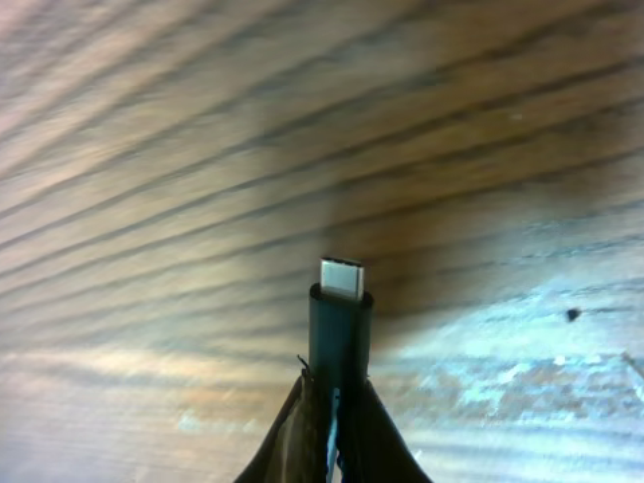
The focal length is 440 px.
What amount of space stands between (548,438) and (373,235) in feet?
0.214

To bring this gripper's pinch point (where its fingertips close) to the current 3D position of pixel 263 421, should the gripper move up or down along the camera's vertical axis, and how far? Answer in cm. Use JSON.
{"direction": "down", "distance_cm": 1.9}

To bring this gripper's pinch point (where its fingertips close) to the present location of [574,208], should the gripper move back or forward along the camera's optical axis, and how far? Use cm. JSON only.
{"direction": "back", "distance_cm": 2.3}

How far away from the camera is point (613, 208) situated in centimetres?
7.0

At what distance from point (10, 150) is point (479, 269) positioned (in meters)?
0.111

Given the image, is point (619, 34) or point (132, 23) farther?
point (132, 23)

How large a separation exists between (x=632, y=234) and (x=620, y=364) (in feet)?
0.098

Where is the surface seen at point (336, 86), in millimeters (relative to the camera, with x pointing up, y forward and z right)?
(27, 75, 3)

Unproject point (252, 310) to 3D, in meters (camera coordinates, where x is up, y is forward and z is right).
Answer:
(-0.017, 0.108, -0.017)

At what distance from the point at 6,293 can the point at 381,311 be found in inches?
4.64

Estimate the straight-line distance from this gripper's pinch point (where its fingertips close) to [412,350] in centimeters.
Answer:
1.9

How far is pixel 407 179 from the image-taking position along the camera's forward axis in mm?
79

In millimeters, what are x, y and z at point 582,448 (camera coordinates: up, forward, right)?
(-48, 98, 61)

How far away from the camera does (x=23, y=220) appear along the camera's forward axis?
0.118 m

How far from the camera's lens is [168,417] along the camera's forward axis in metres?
0.146

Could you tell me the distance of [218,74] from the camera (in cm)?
8.1

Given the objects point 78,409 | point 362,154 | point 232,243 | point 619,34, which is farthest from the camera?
point 78,409

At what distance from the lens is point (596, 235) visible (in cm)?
7.3

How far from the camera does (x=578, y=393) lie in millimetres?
90

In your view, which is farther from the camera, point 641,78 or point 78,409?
point 78,409

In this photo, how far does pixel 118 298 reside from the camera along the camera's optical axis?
0.400 feet

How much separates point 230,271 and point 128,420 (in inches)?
3.47

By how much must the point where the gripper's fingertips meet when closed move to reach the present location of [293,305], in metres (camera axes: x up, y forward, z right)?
(0.019, 0.008, -0.012)

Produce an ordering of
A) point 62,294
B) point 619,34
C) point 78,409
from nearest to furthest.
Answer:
point 619,34, point 62,294, point 78,409

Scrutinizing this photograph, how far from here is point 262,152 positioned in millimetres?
86

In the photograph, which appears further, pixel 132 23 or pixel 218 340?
pixel 218 340

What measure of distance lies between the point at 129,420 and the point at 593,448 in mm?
143
